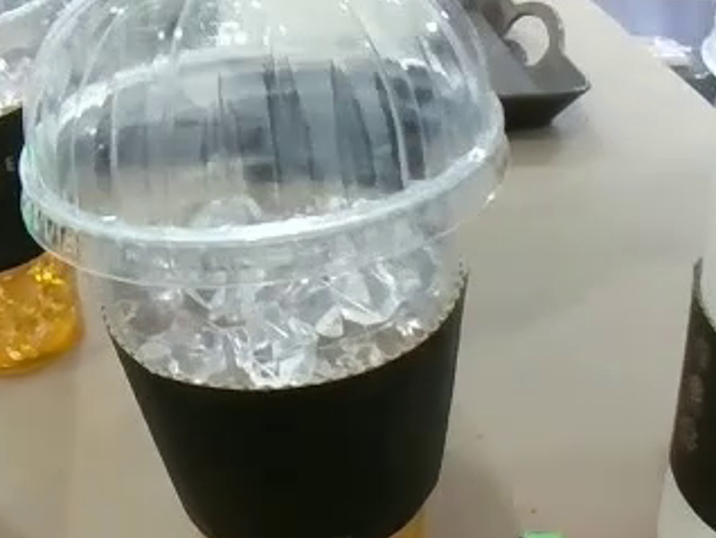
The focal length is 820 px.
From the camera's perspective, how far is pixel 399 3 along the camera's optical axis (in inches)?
5.11

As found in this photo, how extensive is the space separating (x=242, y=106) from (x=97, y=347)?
238mm

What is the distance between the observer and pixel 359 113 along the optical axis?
0.402 feet

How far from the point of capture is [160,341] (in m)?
0.14

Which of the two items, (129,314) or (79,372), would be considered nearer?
(129,314)

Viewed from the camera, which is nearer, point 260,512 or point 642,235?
point 260,512

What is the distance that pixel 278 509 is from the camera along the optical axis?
164 mm

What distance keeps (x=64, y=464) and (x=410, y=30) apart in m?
0.22

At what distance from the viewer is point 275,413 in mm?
145

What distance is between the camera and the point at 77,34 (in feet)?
0.42

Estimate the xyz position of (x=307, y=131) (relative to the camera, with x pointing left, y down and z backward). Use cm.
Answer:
(0.8, -2.1, -12.1)

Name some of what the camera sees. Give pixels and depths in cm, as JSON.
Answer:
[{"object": "domed cup", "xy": [269, 314], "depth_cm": 13.0}]

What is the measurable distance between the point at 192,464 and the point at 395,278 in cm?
6.4

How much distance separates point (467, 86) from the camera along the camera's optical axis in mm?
134

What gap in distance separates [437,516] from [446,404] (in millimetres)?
91

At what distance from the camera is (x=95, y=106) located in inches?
4.90

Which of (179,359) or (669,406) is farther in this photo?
(669,406)

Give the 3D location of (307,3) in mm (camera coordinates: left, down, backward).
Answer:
(8, -42, -124)
